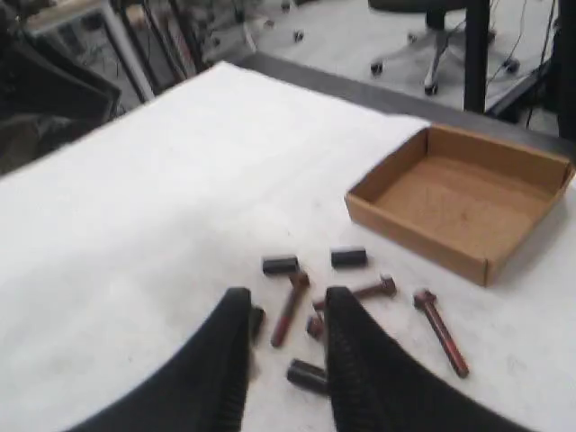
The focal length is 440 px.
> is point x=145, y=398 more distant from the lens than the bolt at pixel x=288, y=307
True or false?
false
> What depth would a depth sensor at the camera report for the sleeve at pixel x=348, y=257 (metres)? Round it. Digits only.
0.43
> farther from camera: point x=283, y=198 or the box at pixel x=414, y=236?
point x=283, y=198
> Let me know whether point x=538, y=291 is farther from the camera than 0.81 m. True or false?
false
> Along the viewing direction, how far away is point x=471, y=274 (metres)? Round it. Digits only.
0.39
